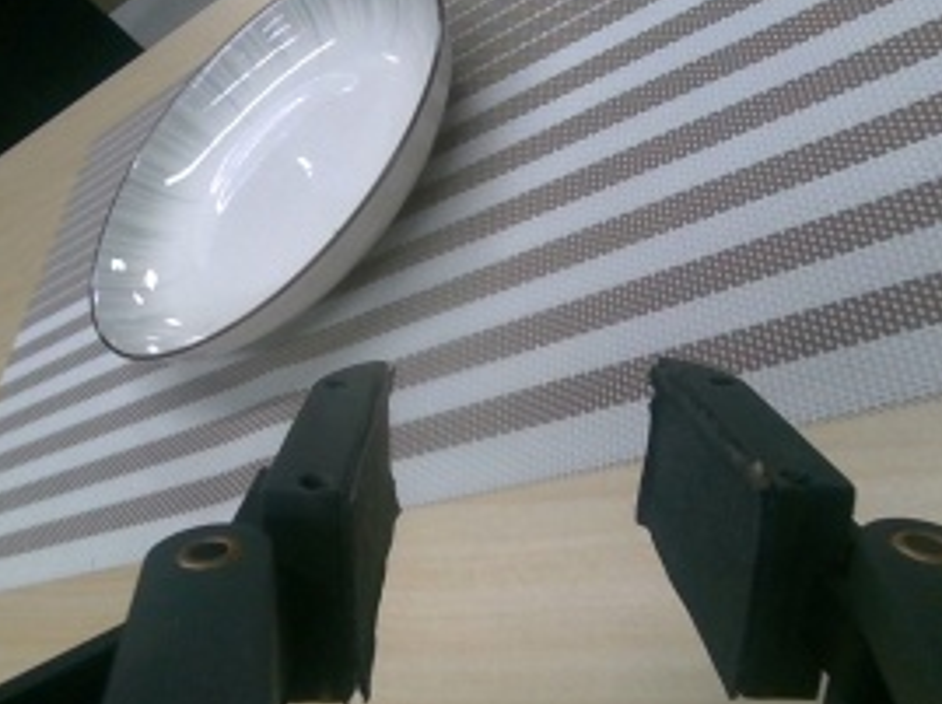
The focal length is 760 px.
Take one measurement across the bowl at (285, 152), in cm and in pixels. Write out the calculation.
True span ≈ 17.4 cm
Edges: (103, 341), (440, 4)
Apparent span = √((440 - 103)² + (341 - 4)²) = 477 px
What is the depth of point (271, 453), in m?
0.249
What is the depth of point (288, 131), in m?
0.328
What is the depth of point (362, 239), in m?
0.234
